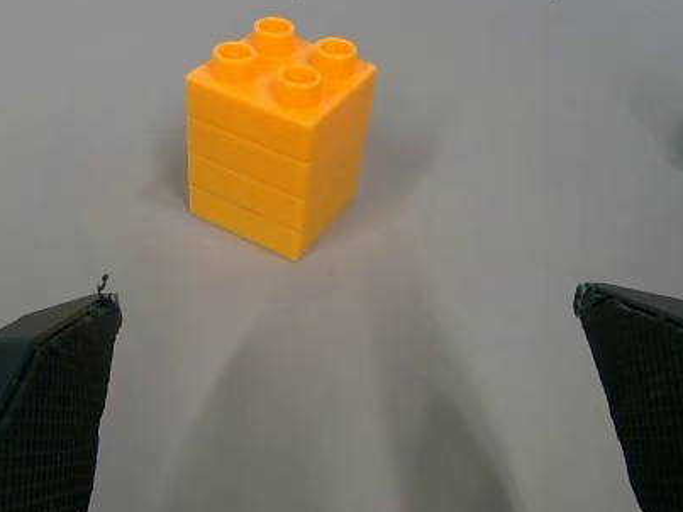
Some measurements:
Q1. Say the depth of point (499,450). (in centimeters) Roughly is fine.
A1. 13 cm

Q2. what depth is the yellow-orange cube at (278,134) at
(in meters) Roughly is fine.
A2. 0.14 m

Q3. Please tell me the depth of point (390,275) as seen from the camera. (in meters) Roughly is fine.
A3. 0.16 m

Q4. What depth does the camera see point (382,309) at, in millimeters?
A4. 149 mm

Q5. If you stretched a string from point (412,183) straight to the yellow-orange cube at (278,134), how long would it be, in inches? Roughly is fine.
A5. 2 in

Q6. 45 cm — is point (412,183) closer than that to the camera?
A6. Yes

